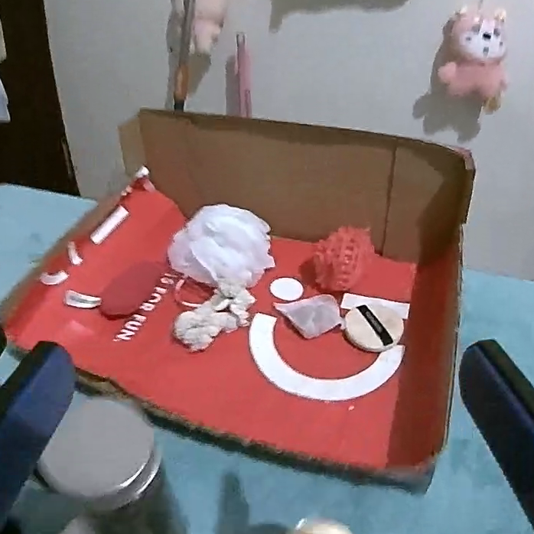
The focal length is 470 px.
Left/right direction to push the round powder puff to the white bath pouf near x=223, y=250: left.
Judged by distance to the camera, the white bath pouf near x=223, y=250 versus the silver lid is farther.
For the silver lid to get to the round powder puff, it must be dragged across the image to the right.
the depth move for the silver lid to reach the round powder puff, relative to the camera, is farther
The side of the image the white scrunchie must move toward to reach the silver lid is the left.
Considering only the image's vertical axis, the way the round powder puff lies from the white bath pouf near x=223, y=250 is down.
